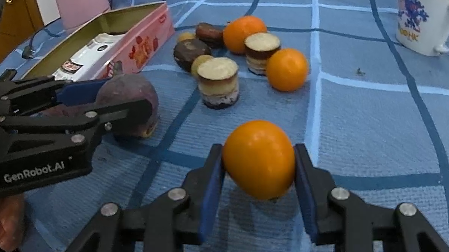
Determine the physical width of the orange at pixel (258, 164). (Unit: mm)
~33 mm.
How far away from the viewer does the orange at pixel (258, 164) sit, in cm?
~9.6 cm.
